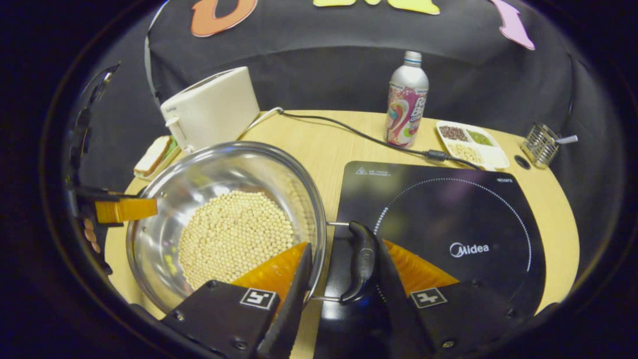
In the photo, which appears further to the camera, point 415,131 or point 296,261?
point 415,131

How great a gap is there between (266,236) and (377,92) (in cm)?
51.5

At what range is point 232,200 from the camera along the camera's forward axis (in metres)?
0.241

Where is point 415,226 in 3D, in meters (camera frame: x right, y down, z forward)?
(0.090, 0.052, 0.156)

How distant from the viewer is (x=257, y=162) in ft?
0.725

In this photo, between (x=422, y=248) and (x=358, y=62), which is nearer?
(x=422, y=248)

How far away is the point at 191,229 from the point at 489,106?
34.18 inches

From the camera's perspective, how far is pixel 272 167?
0.699 ft

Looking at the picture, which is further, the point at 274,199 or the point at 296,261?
the point at 274,199

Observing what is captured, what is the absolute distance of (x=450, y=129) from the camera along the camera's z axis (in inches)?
13.27

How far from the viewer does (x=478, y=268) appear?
0.107 m

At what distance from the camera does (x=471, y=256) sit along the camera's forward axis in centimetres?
11.9

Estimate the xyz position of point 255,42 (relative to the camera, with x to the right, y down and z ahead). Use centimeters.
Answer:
(-21.3, -46.3, 39.9)

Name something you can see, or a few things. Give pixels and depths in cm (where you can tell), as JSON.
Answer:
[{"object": "bottle", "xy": [407, 100], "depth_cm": 24.3}, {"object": "black induction cooktop", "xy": [468, 211], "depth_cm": 15.4}, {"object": "wire holder", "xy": [541, 144]}, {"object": "steel pot", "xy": [212, 164], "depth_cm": 22.8}, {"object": "snack tray", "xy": [471, 144], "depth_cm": 29.5}]

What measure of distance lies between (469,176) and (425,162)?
0.102m

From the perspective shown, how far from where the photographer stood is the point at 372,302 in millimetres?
112

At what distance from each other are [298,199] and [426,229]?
0.135m

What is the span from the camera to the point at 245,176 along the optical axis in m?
0.238
